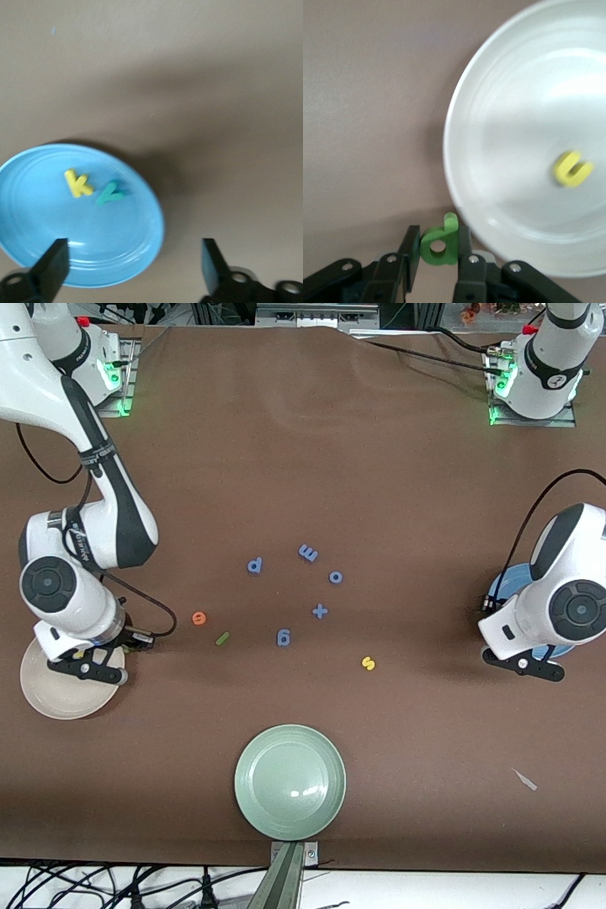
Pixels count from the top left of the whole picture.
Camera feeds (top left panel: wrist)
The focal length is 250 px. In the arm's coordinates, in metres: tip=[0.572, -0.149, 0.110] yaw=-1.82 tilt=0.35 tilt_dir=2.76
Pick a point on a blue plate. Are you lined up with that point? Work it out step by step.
Blue plate: at (27, 213)
Where the gripper would land: (146, 164)
Offset right in the image ≈ -0.141 m
Offset up in the image ≈ -0.061 m
Image right, in the arm's axes = (cos(yaw), sin(yaw)) = (cos(-1.82), sin(-1.82)) = (-0.247, -0.969)
Image up, in the arm's axes = (-sin(yaw), cos(yaw)) = (0.969, -0.247)
Move = offset right * image right + offset up * image up = -0.141 * (-0.247, -0.969) + (-0.061) * (0.969, -0.247) = (-0.024, 0.152) m
New position = tip + move = (0.572, -0.149) + (-0.024, 0.152) = (0.548, 0.003) m
Distance to move = sqrt((-0.024)^2 + 0.152^2) = 0.154 m
Lined up (within 0.02 m)? 0.154 >= 0.02, so no
